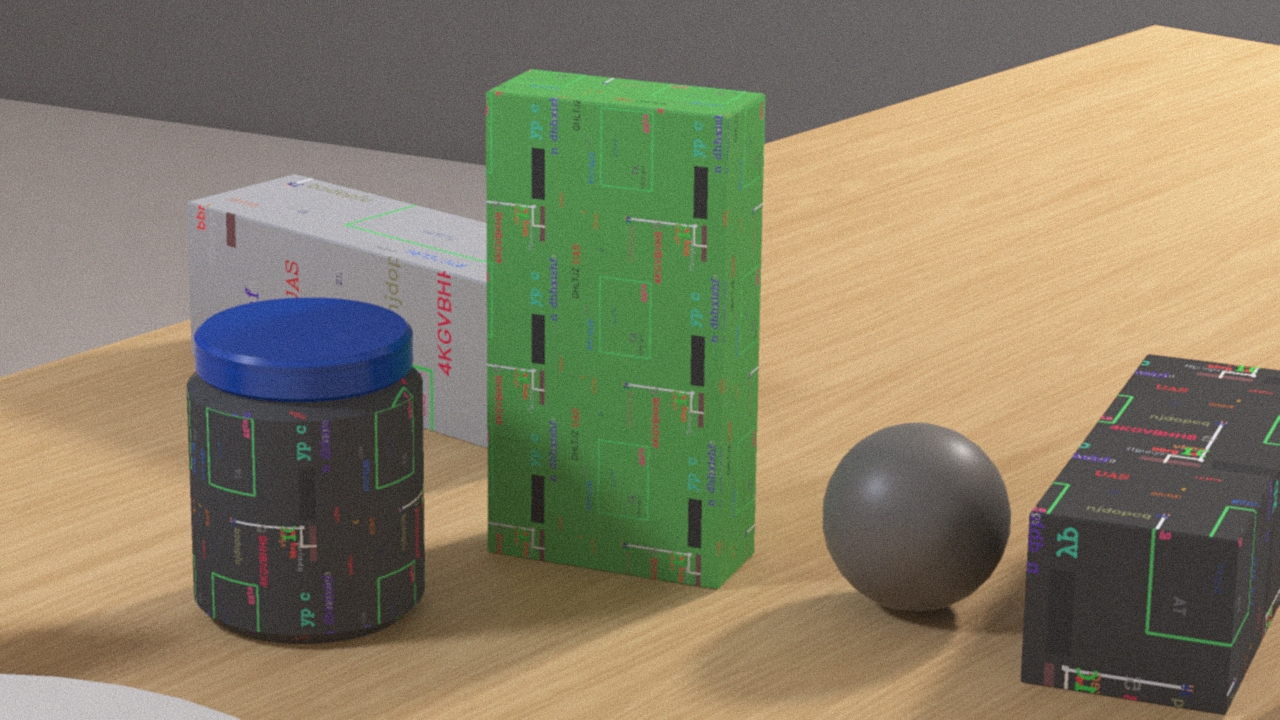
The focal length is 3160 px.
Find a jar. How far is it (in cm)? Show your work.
Location: (306, 469)
Edges: (302, 297), (309, 643)
Apparent size = √((309 - 302)² + (643 - 297)²) = 346 px
Physical size ≈ 12.3 cm
Depth = focal length · physical size / apparent size = 3160 · 12.3 / 346 = 112.3 cm
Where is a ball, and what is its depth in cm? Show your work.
Location: (916, 517)
Edges: (822, 516), (1010, 516)
Apparent size = 1010 - 822 = 188 px
Physical size ≈ 6.5 cm
Depth = focal length · physical size / apparent size = 3160 · 6.5 / 188 = 109.3 cm
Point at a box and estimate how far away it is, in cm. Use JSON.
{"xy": [1161, 541], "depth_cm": 103.0}
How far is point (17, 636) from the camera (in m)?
1.091
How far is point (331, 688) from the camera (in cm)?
105.2
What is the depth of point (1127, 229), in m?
1.595
